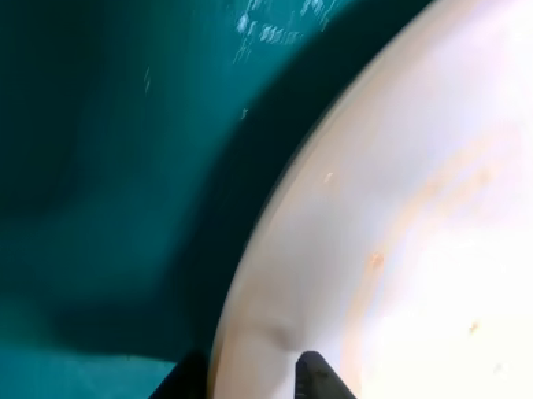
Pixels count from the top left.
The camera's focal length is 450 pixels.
I want to touch the white plate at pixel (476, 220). How should I move, in my own frame (inches)? No need to be exact.

2 right, 1 up, 1 forward

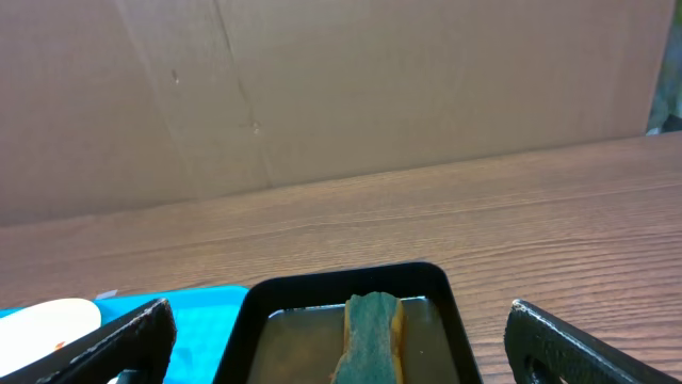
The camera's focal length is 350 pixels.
I want to touch the sponge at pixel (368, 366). How should I move, in my own frame (inches)? No need to be exact.

1 right, 6 down, 4 forward

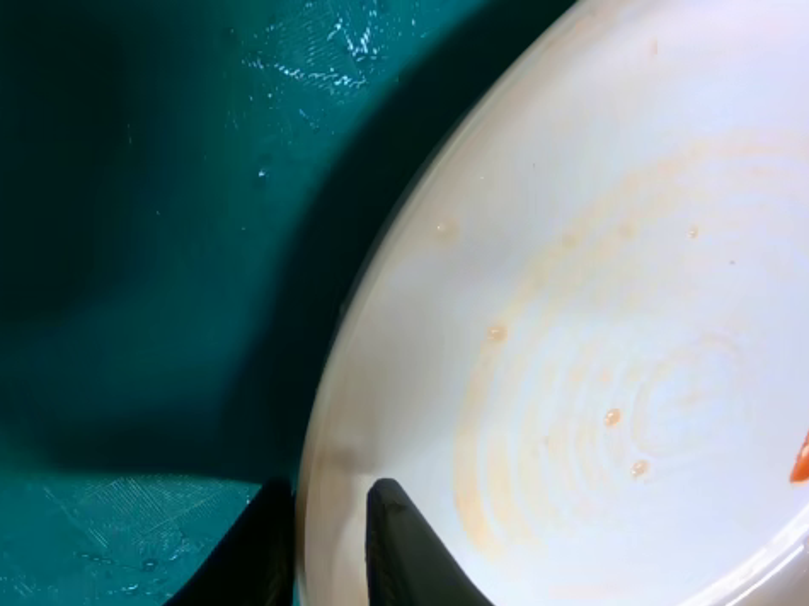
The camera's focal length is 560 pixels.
I want to touch the white plate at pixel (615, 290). How should I move, in my own frame (inches)? No need to be exact.

2 right, 1 up, 1 forward

